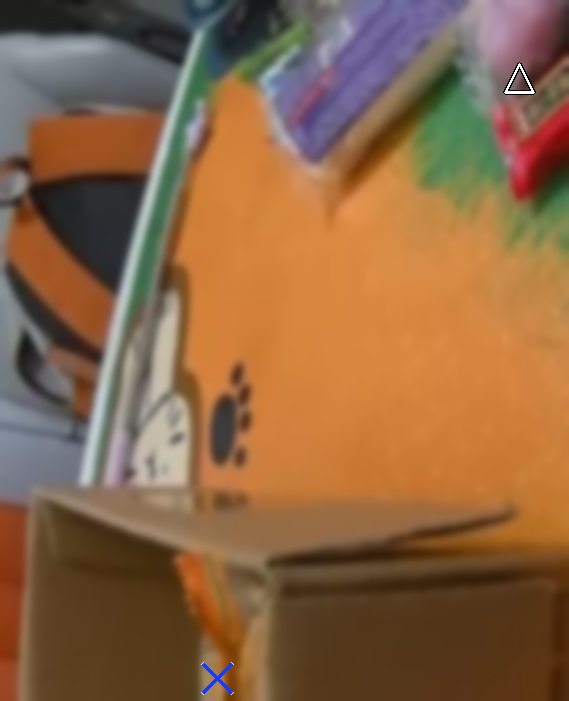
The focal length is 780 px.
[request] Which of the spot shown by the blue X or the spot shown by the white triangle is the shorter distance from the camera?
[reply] the spot shown by the blue X
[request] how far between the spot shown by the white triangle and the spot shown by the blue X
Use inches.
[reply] 7.3 in
